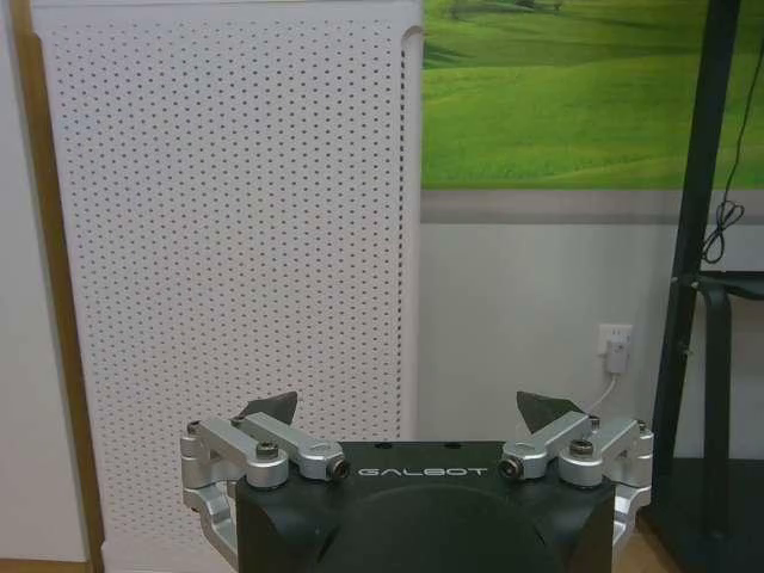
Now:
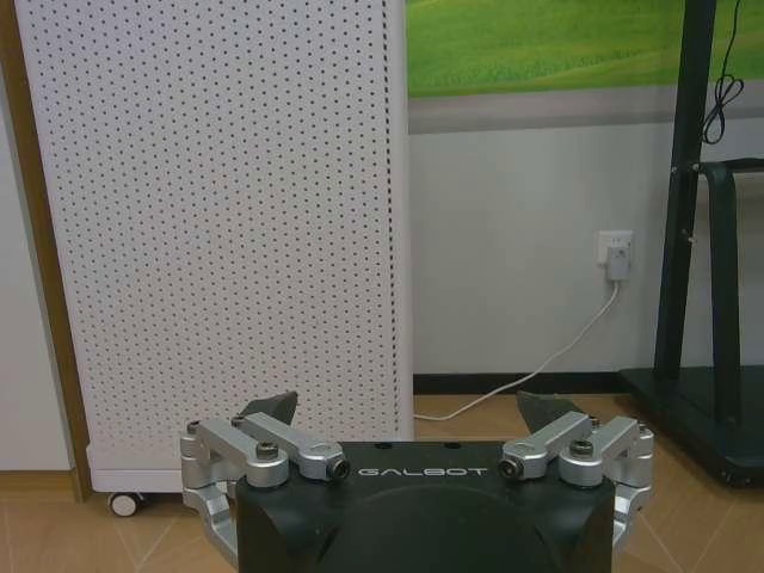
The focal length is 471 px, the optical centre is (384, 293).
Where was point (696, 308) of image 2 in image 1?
[691, 400]
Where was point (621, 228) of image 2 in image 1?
[621, 322]
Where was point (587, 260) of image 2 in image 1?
[587, 350]
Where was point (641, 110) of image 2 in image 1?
[646, 212]
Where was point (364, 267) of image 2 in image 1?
[372, 403]
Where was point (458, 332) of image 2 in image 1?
[459, 410]
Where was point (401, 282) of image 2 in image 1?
[406, 418]
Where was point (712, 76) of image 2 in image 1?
[715, 184]
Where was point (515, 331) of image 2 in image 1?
[513, 412]
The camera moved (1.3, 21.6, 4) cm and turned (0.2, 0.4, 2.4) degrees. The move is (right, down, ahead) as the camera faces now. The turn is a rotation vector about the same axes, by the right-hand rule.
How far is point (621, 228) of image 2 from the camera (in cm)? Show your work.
Same point in image 1: (621, 322)
Lens distortion: small
Without the rotation = (621, 322) rotated by (-0.2, -0.4, -2.4) degrees = (618, 314)
Disparity in y = 314 - 228 = 86 px
Pixels from centre = 314 - 293 = 21 px
Depth = (focal length * move down - pixels from centre * move ahead) / disparity = (471 * 21.6 - 21 * 4) / 86 = (10173.6 - 84) / 86 = 10089.6 / 86 = 117.3 cm
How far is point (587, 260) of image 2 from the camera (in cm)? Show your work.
Same point in image 1: (587, 350)
Lens distortion: small
Without the rotation = (587, 350) rotated by (-0.2, -0.4, -2.4) degrees = (585, 343)
Disparity in y = 343 - 260 = 83 px
Pixels from centre = 343 - 293 = 50 px
Depth = (focal length * move down - pixels from centre * move ahead) / disparity = (471 * 21.6 - 50 * 4) / 83 = (10173.6 - 200) / 83 = 9973.6 / 83 = 120.2 cm
